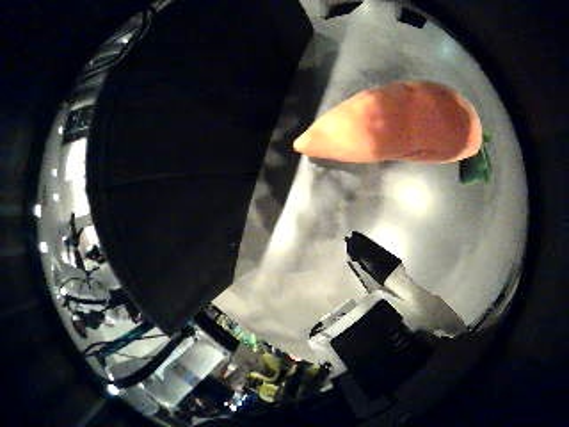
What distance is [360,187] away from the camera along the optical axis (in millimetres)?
108

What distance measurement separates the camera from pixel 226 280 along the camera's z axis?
18.3 centimetres

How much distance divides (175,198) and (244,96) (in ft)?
0.258

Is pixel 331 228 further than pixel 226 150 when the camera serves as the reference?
Yes

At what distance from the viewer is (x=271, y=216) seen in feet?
0.490

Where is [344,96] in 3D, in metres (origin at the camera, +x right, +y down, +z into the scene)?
(0.057, -0.105, 0.092)

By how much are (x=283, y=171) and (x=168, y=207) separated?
10.4 centimetres

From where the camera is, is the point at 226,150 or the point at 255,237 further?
the point at 255,237

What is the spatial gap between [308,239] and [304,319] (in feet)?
0.454

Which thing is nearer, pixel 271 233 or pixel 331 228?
pixel 331 228

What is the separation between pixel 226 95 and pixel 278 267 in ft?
0.579

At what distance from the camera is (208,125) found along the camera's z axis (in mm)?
62

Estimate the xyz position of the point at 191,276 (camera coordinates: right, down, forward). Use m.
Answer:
(-0.084, 0.061, 0.101)

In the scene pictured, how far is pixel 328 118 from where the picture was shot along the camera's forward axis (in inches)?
2.67

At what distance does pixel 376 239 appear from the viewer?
0.363 feet

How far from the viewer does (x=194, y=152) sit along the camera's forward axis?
0.062 m

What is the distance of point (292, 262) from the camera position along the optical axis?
0.499 feet

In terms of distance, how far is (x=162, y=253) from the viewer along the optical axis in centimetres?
6.5

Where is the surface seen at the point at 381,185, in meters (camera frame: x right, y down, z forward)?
(0.087, -0.022, 0.100)

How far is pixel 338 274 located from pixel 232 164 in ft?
0.495

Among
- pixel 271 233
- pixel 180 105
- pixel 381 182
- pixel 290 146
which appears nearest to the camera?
pixel 180 105

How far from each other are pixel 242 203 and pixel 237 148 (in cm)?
6.1

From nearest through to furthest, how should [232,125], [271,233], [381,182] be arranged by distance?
[232,125] < [381,182] < [271,233]
